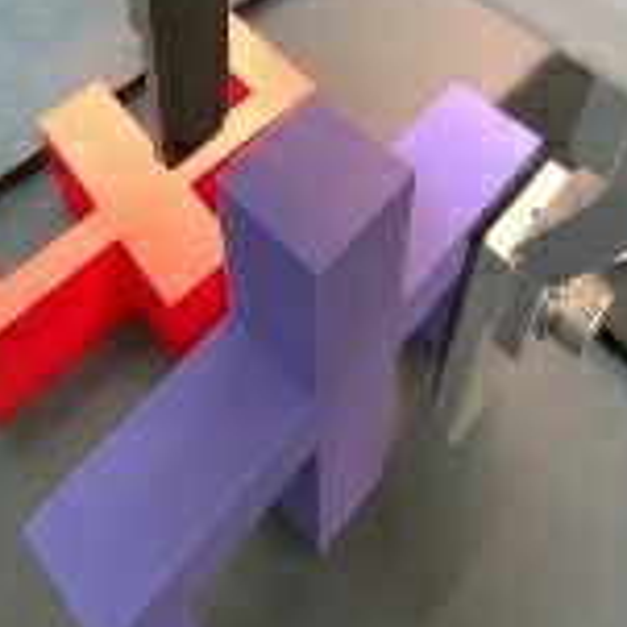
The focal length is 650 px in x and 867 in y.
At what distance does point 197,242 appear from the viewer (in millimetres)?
228

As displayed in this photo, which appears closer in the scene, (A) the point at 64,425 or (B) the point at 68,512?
(B) the point at 68,512

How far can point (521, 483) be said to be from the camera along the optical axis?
0.215m

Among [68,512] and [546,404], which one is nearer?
[68,512]

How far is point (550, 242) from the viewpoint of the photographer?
10.7cm

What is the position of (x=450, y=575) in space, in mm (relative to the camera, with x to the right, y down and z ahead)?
(42, 61, 200)

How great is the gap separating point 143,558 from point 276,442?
0.035 metres

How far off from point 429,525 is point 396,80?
172mm

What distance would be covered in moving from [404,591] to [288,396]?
0.075 metres

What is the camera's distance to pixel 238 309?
0.161 meters

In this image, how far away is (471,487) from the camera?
21.4cm

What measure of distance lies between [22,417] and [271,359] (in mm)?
123

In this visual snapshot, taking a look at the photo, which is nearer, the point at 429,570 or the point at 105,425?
the point at 429,570

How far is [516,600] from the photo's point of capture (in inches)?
7.72

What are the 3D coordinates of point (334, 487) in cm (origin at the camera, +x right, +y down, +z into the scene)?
(0.6, 3.8, 18.6)

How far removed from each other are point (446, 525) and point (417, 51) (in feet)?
0.619

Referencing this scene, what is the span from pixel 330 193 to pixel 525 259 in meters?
0.042

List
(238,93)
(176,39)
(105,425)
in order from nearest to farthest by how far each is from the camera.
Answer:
(176,39)
(105,425)
(238,93)

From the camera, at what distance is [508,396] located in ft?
0.757

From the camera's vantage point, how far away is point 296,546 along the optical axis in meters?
0.205

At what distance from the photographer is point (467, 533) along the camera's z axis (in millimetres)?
207

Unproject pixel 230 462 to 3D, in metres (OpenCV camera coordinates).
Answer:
(-0.019, 0.025, 0.144)

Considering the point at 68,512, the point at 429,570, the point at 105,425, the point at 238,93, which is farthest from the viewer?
the point at 238,93
